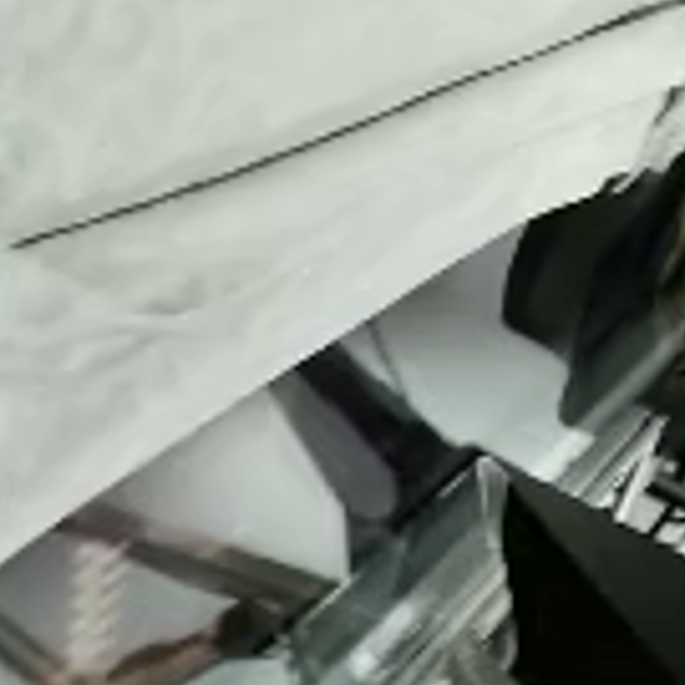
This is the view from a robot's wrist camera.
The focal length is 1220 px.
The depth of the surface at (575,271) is 674 mm.
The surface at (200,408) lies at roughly 381 mm from the camera.
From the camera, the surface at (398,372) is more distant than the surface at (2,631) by 164 mm.
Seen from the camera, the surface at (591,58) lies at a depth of 499 mm.
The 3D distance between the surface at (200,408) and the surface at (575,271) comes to 344 mm.
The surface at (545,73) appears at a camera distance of 467 mm.
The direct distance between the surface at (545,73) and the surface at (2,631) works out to 280 mm.
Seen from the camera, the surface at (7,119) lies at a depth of 251 mm.
